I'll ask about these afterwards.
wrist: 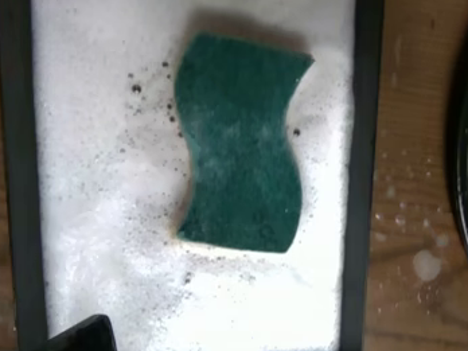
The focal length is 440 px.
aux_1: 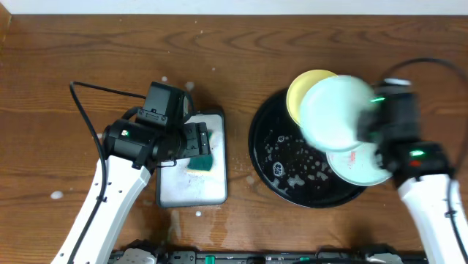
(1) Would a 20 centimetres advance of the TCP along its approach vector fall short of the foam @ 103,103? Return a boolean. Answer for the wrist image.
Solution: false
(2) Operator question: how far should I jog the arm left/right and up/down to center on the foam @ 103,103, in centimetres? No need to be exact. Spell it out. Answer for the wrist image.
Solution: ten centimetres to the left; one centimetre up
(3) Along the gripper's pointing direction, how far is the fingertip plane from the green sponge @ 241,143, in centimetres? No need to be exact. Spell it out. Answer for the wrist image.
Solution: fifteen centimetres
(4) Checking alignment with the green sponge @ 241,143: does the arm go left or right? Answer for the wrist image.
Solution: left
